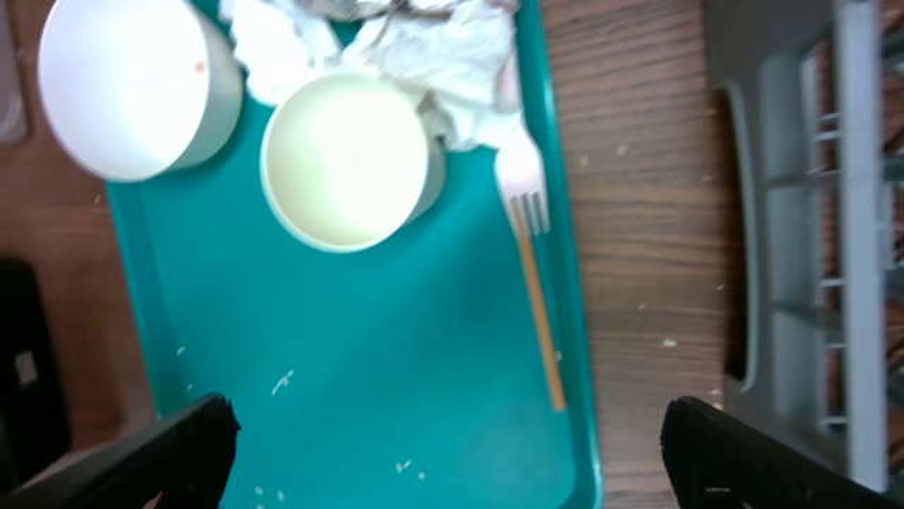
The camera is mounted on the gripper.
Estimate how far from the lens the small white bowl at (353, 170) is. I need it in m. 0.218 m or so.
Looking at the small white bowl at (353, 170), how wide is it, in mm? 75 mm or so.
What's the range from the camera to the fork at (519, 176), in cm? Roughly 25.1 cm from the viewpoint.
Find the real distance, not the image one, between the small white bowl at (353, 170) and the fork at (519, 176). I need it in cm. I'd say 9.0 cm.
